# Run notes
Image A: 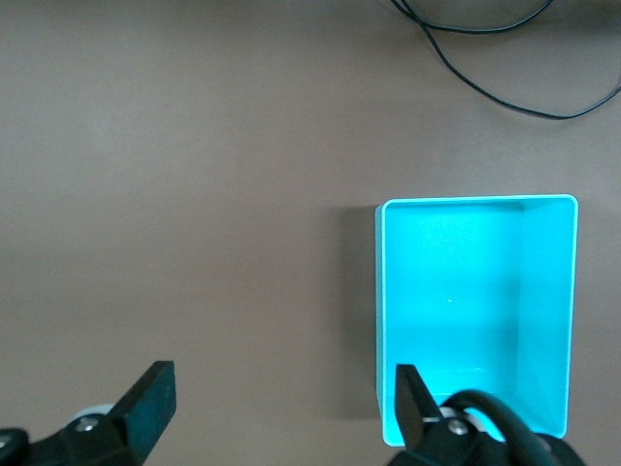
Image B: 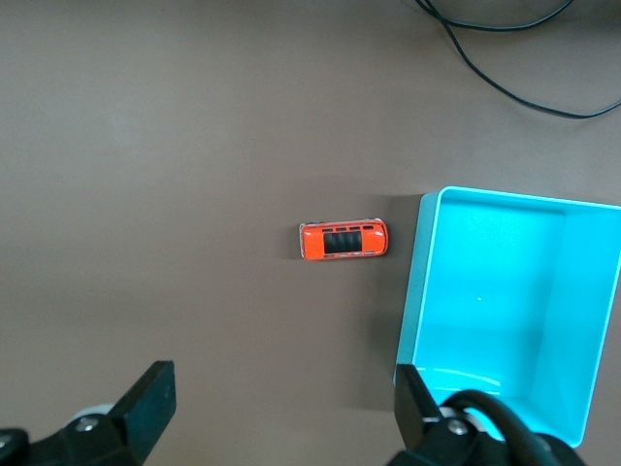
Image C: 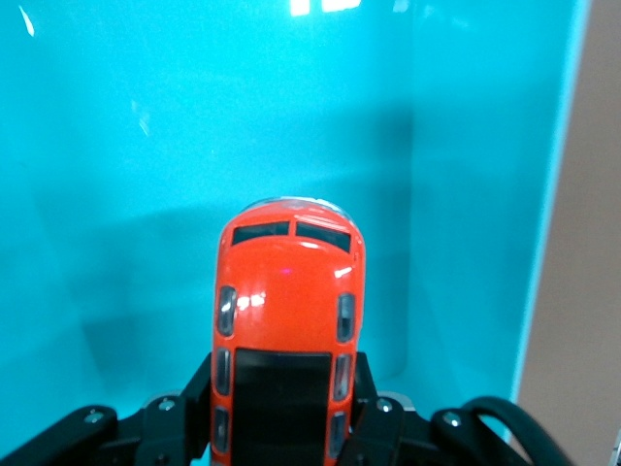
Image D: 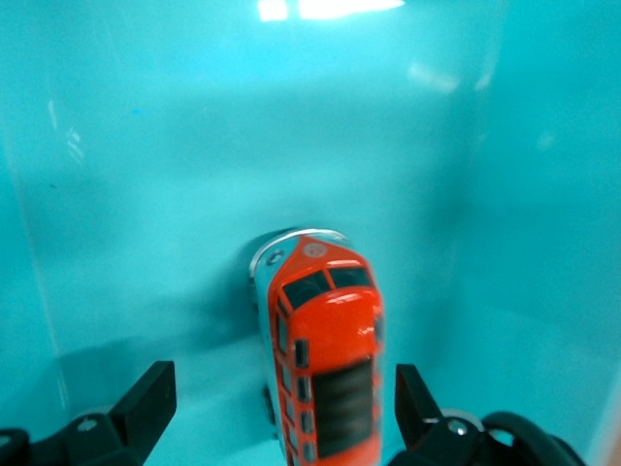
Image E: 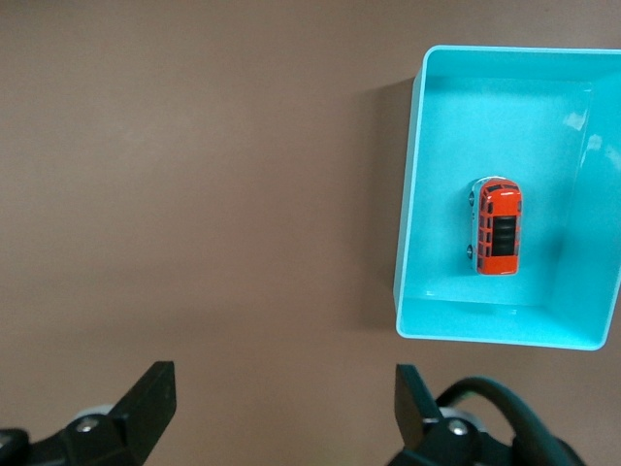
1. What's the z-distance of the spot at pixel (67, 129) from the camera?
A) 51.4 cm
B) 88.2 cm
A
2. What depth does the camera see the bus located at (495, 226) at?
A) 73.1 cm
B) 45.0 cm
B
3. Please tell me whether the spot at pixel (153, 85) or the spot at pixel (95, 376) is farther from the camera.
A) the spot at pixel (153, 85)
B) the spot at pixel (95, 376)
B
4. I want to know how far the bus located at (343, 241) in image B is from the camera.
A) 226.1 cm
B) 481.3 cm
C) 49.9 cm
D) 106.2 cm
C
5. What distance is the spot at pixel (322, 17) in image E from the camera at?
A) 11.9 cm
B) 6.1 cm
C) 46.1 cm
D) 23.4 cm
C
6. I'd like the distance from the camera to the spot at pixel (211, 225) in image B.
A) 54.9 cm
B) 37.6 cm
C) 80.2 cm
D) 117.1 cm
A
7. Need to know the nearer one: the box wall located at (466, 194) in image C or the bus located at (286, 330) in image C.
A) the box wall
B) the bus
B
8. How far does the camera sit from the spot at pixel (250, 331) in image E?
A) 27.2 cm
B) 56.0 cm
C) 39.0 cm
B
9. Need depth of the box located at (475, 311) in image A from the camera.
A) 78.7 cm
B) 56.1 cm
B
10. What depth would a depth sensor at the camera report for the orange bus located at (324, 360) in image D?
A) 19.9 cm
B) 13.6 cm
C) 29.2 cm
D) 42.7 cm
B
